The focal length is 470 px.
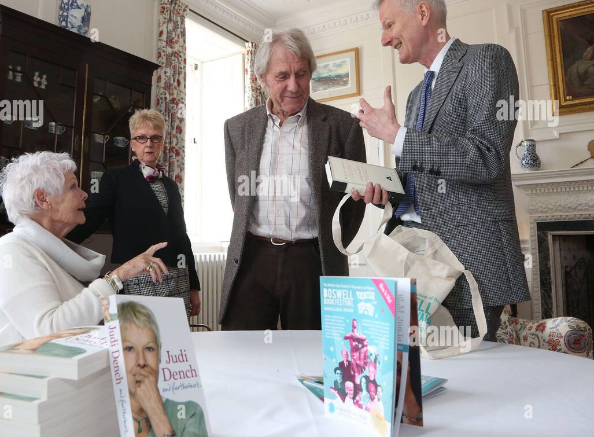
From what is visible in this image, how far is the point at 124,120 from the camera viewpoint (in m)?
3.28

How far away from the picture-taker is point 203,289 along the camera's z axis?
435 centimetres

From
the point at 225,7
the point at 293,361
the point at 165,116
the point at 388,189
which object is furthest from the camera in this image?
the point at 225,7

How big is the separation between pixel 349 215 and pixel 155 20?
314cm

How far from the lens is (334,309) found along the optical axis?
0.73 meters

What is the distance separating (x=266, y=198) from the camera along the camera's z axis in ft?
6.06

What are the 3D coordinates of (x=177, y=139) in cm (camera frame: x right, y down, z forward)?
(-104, -68, 400)

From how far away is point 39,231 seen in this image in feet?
4.45

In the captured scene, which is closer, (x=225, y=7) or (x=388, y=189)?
(x=388, y=189)

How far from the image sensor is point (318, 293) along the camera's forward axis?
5.95 feet

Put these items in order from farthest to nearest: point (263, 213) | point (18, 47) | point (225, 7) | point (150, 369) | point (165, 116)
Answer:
1. point (225, 7)
2. point (165, 116)
3. point (18, 47)
4. point (263, 213)
5. point (150, 369)

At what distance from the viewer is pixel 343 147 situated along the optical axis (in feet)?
6.58

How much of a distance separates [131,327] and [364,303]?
318 millimetres

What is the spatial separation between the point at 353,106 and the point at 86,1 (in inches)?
116

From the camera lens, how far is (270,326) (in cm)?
189

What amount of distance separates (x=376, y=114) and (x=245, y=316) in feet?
2.96

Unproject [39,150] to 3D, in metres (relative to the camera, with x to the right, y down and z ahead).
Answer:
(-1.56, -0.41, 2.73)

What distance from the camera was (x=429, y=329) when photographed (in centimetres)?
113

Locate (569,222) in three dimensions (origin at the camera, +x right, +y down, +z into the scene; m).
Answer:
(2.34, 0.03, 4.18)

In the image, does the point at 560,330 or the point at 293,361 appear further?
the point at 560,330

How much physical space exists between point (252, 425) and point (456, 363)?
1.85ft

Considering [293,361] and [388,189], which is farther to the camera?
[388,189]

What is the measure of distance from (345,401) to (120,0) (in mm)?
4010
